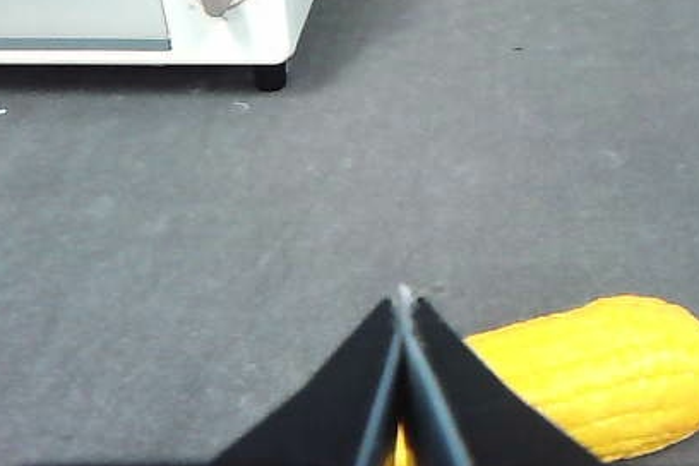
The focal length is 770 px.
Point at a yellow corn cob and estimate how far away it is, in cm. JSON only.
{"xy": [597, 377], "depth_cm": 22.4}
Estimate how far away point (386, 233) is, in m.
0.340
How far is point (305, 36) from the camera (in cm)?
51.3
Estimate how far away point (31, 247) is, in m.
0.334
